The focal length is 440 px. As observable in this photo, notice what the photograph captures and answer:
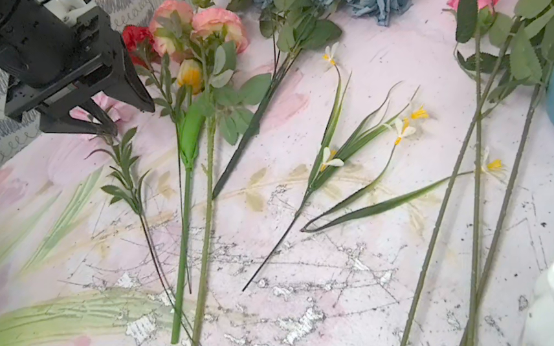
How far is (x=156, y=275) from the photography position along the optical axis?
16.96 inches

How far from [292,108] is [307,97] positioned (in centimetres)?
2.1

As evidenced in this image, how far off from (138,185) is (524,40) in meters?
0.414

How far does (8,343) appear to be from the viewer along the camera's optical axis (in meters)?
0.444

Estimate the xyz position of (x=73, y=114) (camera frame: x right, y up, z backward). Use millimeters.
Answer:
(-188, 53, -421)

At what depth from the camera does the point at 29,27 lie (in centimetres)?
33.2

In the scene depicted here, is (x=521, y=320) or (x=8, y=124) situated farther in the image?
(x=8, y=124)

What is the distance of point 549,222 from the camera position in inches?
13.16

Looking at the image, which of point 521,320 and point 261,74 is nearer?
point 521,320

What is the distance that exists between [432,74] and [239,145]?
0.731 feet

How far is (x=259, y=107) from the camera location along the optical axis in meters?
0.496

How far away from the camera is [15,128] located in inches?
26.07

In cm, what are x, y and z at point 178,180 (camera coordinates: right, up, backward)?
(-10.3, -0.5, -47.9)

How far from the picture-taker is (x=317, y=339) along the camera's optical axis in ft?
1.141

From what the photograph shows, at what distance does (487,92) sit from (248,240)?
26.4 centimetres

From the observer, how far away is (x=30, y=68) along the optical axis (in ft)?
1.130

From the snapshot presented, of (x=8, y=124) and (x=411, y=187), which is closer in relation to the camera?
(x=411, y=187)

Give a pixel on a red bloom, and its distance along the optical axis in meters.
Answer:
(138, 37), 0.600 meters
